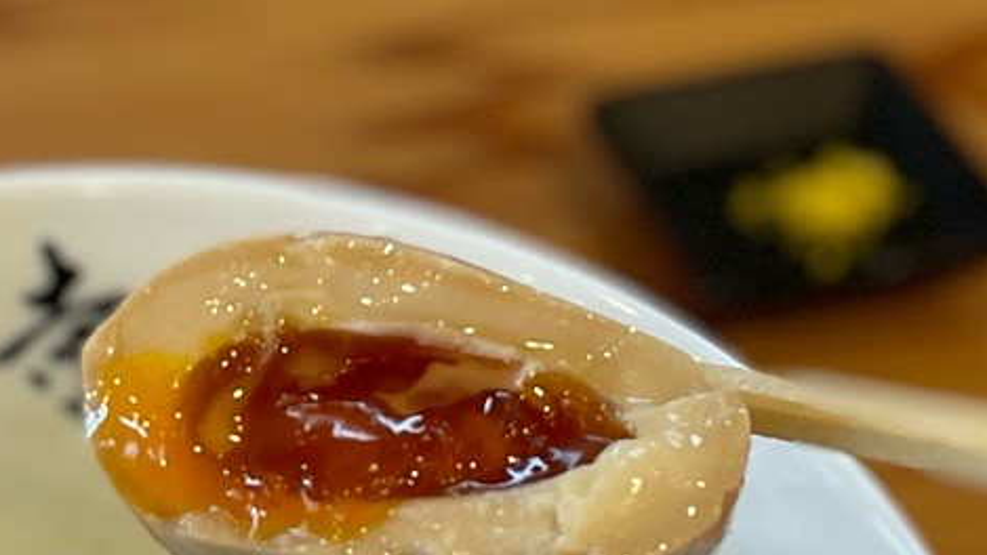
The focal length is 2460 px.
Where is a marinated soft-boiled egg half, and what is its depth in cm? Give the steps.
Location: (413, 442)
Edge pixels: (85, 373), (729, 505)
Size in the image = sqrt((729 - 85)^2 + (505 - 373)^2) = 657 px
Real size ≈ 5.4 cm
Distance from the camera = focal length * real size / size in the image = 2460 * 5.4 / 657 = 20.2 cm
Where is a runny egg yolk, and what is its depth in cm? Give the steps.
Location: (335, 425)
Edge pixels: (91, 434), (621, 421)
Size in the image = sqrt((621 - 91)^2 + (434 - 421)^2) = 530 px
Real size ≈ 4.4 cm
Distance from the camera = focal length * real size / size in the image = 2460 * 4.4 / 530 = 20.4 cm
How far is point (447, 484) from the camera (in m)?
0.200
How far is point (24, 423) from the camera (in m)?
0.281
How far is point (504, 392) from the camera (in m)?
0.202
